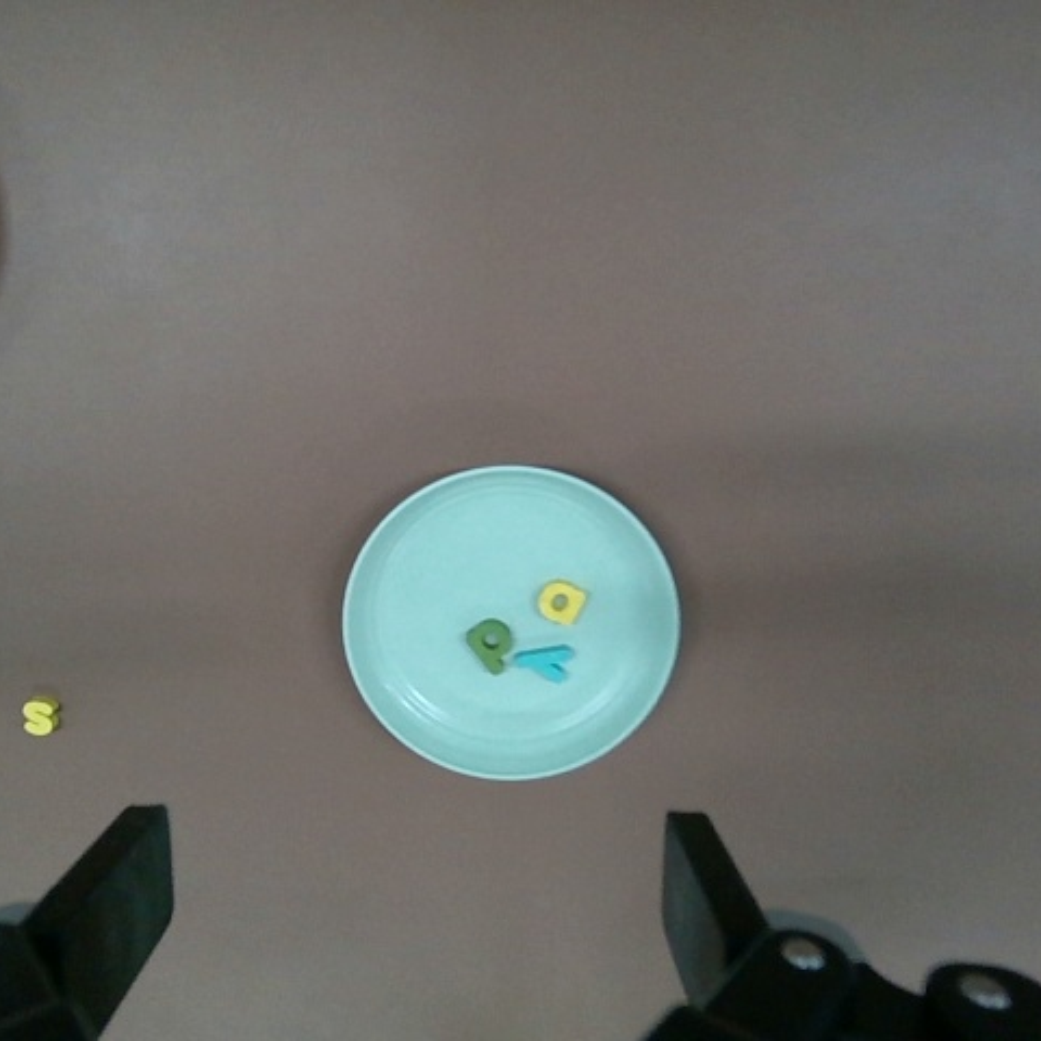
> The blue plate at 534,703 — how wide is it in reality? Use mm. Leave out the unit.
199
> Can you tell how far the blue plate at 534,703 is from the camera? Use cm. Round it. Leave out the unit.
53
